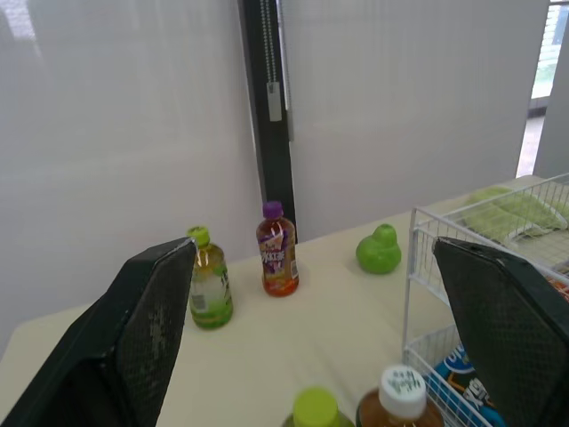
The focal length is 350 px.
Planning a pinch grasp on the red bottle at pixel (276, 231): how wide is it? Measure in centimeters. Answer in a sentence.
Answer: The real width of the red bottle at pixel (276, 231) is roughly 5.3 cm.
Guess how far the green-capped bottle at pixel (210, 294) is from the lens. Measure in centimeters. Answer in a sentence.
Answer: In camera coordinates, the green-capped bottle at pixel (210, 294) has a depth of 48.5 cm.
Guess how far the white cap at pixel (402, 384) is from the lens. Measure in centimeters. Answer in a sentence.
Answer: The white cap at pixel (402, 384) has a depth from the camera of 23.2 cm.
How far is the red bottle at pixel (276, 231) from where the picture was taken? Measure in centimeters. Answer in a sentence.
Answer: The camera is separated from the red bottle at pixel (276, 231) by 52.3 cm.
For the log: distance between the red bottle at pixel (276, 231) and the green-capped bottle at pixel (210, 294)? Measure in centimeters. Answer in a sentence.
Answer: The vector from the red bottle at pixel (276, 231) to the green-capped bottle at pixel (210, 294) has a length of 12.9 cm.
